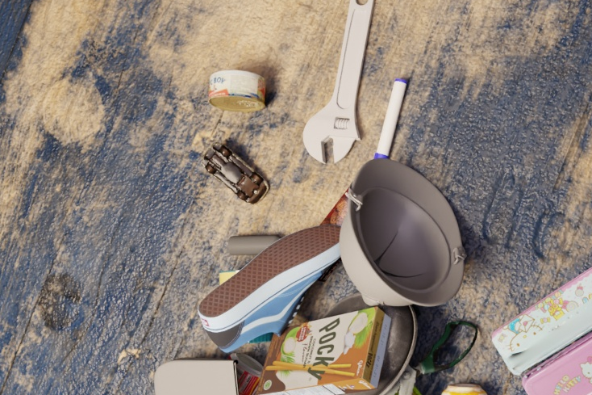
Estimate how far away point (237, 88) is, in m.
1.103
